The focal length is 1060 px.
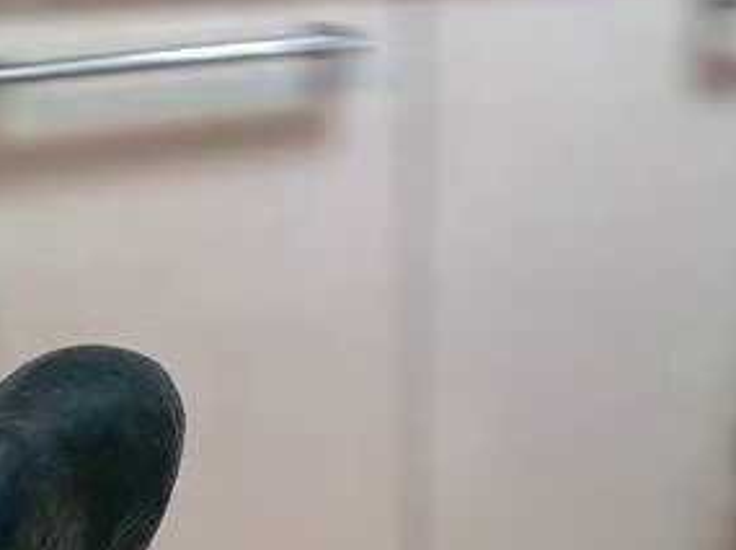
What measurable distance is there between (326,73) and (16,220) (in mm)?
190

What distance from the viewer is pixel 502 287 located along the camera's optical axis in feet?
2.349

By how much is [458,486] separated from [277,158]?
0.309m

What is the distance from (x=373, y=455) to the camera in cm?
75.1

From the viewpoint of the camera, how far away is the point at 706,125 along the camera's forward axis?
0.705m

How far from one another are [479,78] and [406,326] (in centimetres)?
17.3

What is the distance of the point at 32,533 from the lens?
7.3cm

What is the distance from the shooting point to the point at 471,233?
0.688 m

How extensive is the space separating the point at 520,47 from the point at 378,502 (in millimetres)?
345

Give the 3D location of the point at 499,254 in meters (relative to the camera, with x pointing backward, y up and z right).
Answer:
(-0.702, 0.013, 0.088)

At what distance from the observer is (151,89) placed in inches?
22.63

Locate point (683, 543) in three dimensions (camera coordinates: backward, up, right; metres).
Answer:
(-0.904, -0.236, 0.276)

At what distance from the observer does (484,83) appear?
0.640 m

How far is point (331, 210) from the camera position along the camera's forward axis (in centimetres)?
64.7

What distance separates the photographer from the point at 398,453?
758mm

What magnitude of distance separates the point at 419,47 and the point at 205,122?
5.17 inches

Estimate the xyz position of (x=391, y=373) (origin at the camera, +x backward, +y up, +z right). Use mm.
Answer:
(-722, -68, 16)
